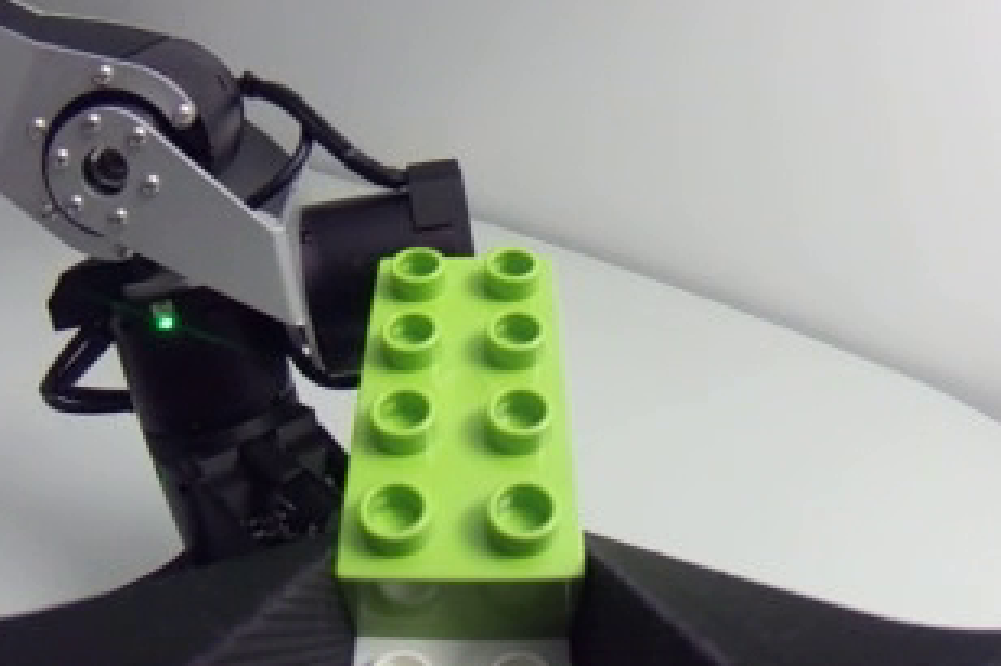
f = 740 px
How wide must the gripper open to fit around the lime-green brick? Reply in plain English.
3.2 centimeters
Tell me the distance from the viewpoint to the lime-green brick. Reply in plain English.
Maybe 9.6 centimeters.
